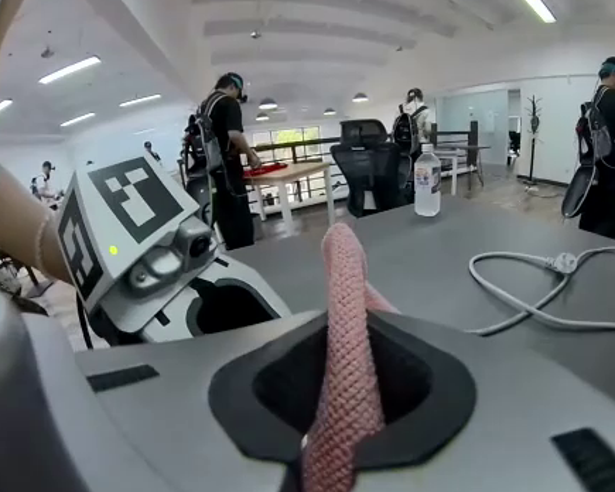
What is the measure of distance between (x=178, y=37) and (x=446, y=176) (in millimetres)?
5877

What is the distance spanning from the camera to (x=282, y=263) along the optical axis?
1.486 feet

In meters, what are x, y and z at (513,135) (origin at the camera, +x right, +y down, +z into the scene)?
(4.821, -2.444, 3.090)

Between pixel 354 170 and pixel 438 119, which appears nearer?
pixel 354 170

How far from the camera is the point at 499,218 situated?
42.7cm

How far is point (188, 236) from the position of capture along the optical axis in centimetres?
14.7

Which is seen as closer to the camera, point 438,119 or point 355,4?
point 355,4

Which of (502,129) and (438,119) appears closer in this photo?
(502,129)

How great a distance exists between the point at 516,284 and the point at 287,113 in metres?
5.852

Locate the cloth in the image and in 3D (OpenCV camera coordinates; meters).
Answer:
[344,338], at (0.014, 0.038, 0.085)

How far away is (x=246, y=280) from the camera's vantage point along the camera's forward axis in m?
0.196

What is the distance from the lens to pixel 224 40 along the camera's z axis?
9.892 ft

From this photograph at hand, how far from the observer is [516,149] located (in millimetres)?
3167

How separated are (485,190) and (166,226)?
4.298 meters

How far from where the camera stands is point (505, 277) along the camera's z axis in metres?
0.261

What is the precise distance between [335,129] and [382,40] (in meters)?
2.487

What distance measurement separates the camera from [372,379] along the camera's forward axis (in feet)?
0.265

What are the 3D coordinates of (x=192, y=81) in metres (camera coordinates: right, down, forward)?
(-2.674, -3.358, 3.610)
